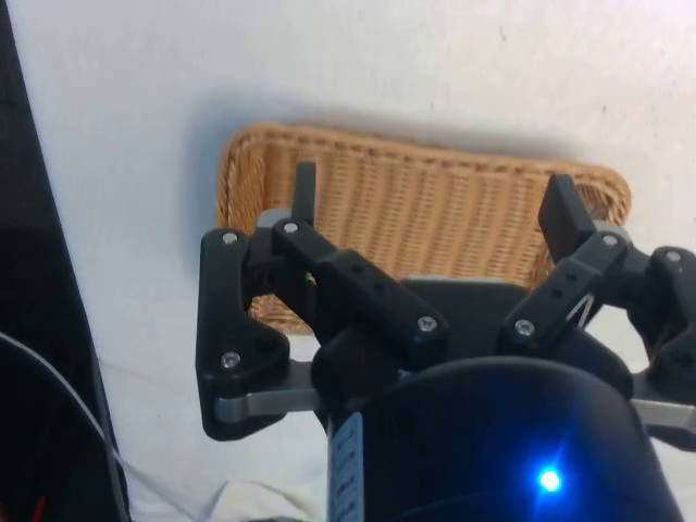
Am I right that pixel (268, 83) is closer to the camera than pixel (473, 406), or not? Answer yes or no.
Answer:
no
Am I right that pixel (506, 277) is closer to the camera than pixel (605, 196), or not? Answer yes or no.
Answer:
no
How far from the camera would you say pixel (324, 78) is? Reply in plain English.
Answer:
Somewhere near 475 mm.
